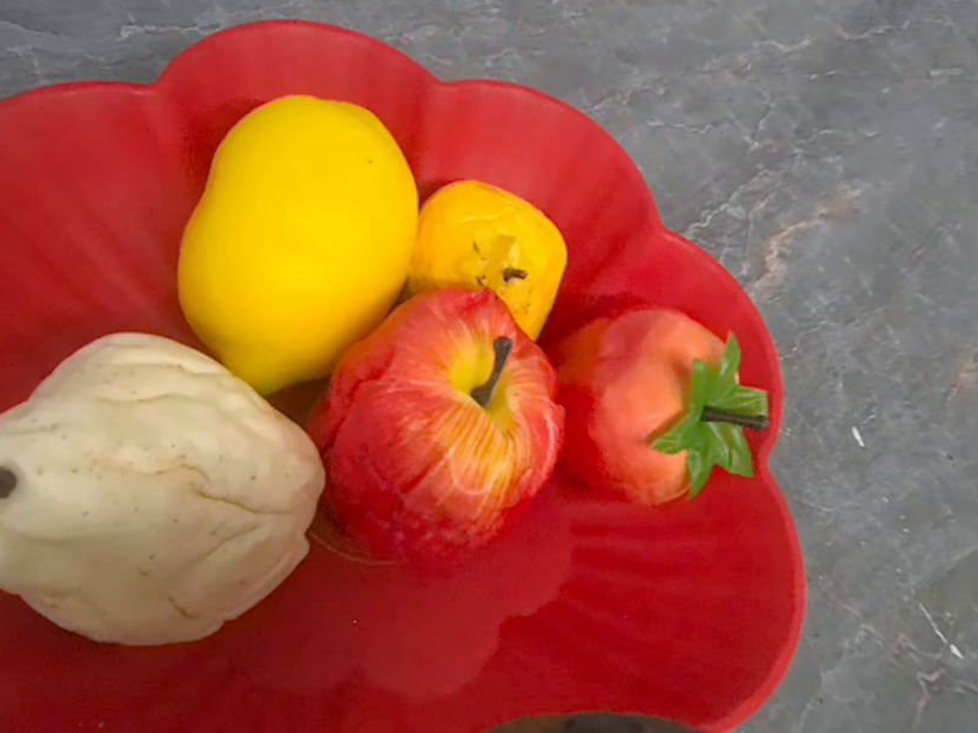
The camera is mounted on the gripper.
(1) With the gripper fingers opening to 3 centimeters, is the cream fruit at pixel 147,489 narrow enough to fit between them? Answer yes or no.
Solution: No.
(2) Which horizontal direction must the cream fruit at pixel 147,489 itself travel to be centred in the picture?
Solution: right
